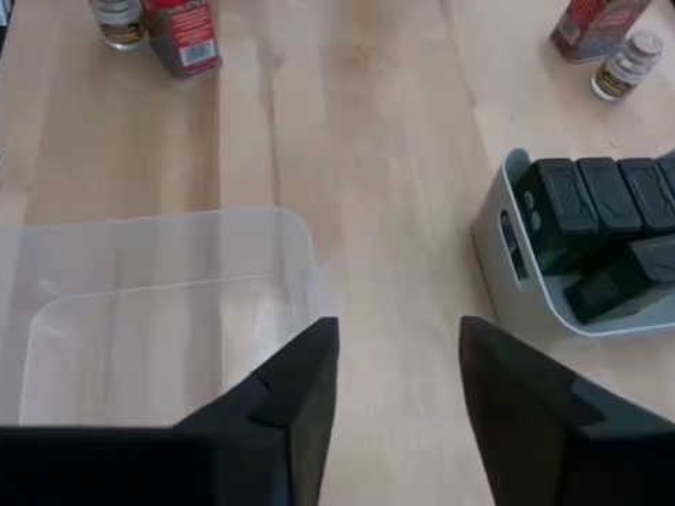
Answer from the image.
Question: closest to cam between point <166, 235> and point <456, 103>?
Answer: point <166, 235>

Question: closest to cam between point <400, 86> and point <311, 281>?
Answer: point <311, 281>

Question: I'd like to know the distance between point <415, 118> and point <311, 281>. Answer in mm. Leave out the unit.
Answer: 189

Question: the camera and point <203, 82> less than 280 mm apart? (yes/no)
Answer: no

